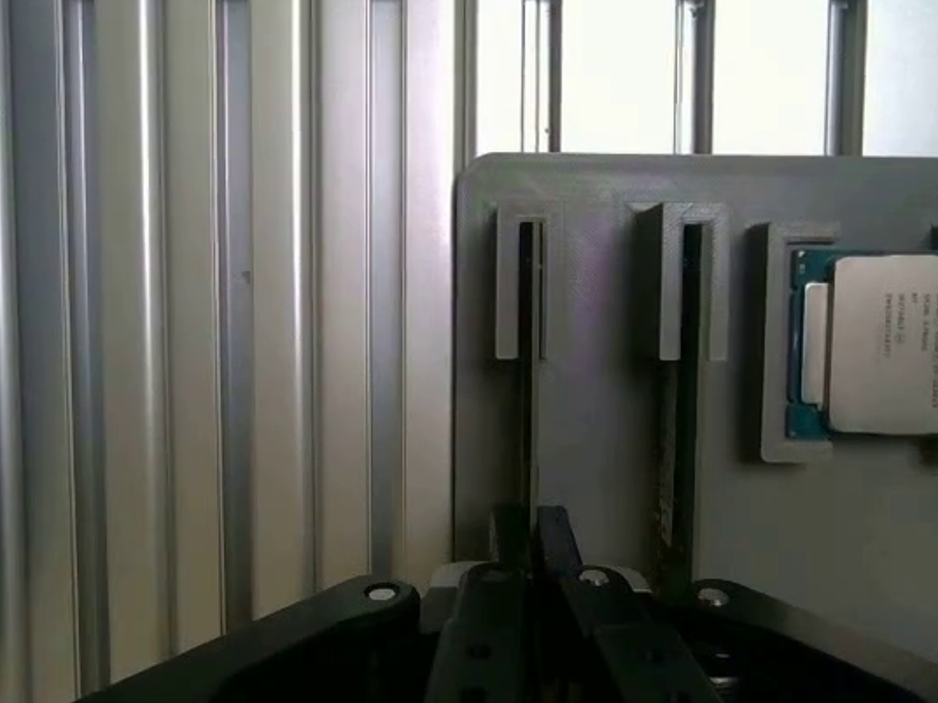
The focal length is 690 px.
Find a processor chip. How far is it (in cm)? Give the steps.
Pixel: (912, 313)
Opposite edges: (906, 433), (913, 253)
Size in pixels = sqrt((913 - 906)**2 + (433 - 253)**2) = 180 px
Physical size ~ 4.2 cm
Depth = focal length * physical size / size in pixels = 690 * 4.2 / 180 = 16.1 cm
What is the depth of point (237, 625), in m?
0.187
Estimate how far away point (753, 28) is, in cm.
17.7
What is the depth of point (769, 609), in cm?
9.9
